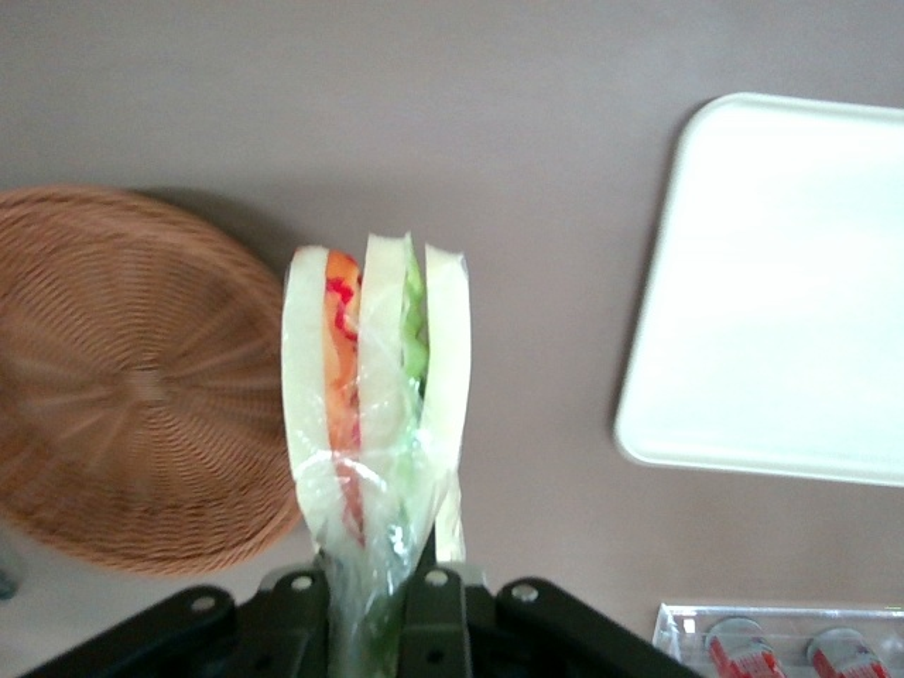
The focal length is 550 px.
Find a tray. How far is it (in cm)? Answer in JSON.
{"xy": [778, 283], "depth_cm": 38.1}
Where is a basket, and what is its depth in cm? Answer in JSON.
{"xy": [127, 383], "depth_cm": 40.4}
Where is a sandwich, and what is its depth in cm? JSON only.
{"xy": [375, 383], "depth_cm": 13.3}
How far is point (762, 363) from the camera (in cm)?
40.4
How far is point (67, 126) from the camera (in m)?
0.35
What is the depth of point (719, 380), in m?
0.41
